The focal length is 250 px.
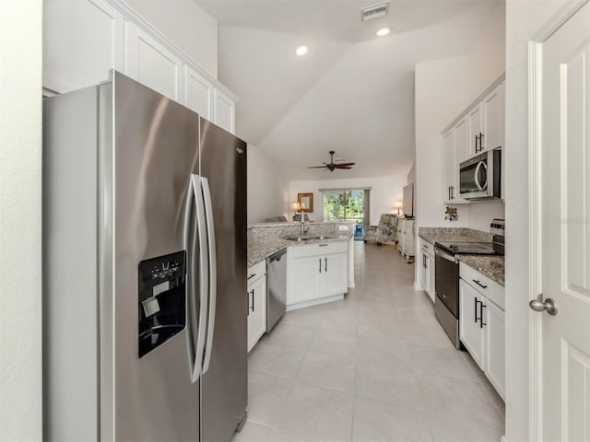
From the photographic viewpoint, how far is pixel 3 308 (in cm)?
61

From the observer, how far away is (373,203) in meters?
9.55

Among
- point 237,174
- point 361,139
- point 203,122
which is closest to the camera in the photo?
point 203,122

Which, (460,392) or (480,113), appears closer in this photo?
(460,392)

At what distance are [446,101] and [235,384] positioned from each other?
14.9 feet

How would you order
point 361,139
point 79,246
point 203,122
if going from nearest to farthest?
point 79,246
point 203,122
point 361,139

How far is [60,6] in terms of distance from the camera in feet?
3.06

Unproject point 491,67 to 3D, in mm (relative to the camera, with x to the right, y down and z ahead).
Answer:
(2429, -1895, 3066)

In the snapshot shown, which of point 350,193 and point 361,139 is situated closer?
point 361,139

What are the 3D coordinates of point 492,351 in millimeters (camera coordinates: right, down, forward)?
(1325, 874, 1664)

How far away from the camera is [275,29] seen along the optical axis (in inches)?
109

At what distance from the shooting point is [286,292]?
307cm

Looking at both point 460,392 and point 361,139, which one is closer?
point 460,392

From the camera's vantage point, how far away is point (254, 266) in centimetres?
214

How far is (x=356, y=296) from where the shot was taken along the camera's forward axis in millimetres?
3672

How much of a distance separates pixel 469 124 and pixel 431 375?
273 cm

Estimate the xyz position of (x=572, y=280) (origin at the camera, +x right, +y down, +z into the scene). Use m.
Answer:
(0.99, 0.21, 0.89)

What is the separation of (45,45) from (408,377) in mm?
2734

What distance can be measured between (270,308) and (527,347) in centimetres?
193

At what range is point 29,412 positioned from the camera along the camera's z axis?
659 millimetres

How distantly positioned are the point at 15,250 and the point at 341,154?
745cm

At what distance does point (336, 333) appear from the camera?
2.58 meters

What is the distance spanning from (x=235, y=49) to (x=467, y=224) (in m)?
3.93
